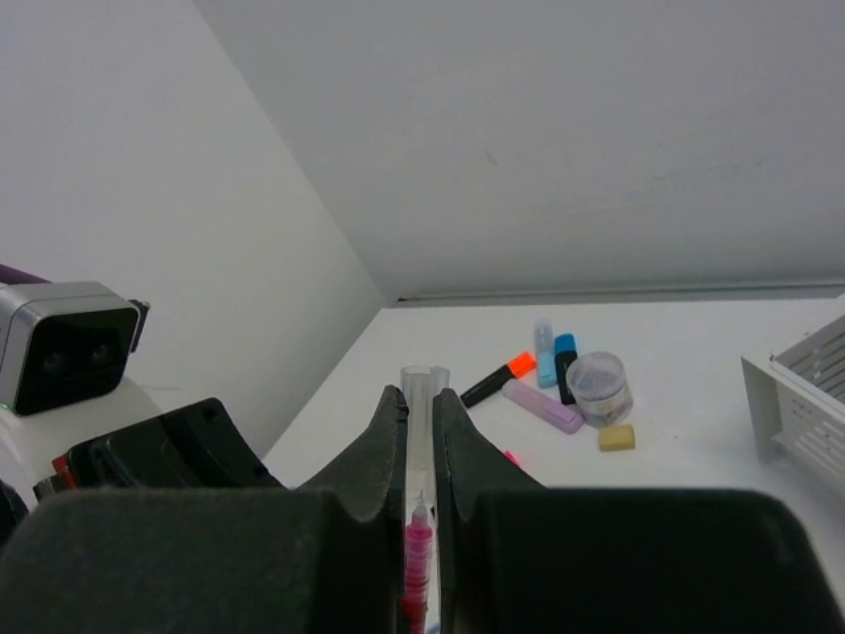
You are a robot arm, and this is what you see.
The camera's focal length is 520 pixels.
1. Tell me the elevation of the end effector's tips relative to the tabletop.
The drop is 0.346m.
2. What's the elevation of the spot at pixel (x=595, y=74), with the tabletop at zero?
It's 0.267m up.
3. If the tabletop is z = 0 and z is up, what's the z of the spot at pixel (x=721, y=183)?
It's 0.109m up.
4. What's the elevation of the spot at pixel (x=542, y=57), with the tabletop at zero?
Its height is 0.303m.
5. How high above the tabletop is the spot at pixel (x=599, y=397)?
It's 0.042m up.
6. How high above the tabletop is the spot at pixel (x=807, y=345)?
Its height is 0.126m.
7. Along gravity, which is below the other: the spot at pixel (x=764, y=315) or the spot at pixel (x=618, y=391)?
It's the spot at pixel (x=764, y=315).
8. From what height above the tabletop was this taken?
It's 0.438m up.
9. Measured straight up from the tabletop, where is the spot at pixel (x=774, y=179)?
Its height is 0.104m.
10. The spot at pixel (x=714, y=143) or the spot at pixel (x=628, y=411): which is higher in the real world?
It's the spot at pixel (x=714, y=143).
